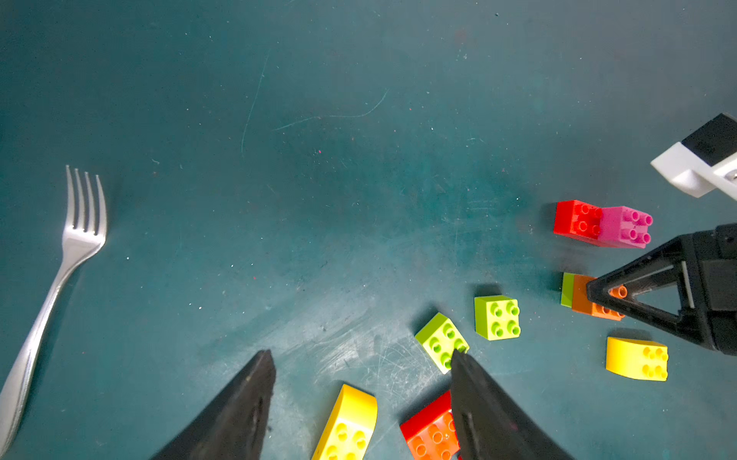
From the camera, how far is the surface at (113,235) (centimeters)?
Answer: 19.5 cm
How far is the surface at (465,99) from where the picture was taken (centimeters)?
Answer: 25.3 cm
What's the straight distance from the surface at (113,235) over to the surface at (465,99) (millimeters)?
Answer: 319 mm
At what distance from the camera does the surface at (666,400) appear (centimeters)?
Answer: 27.8 cm
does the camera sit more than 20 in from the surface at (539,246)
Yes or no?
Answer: No
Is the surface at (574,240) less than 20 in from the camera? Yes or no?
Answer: Yes
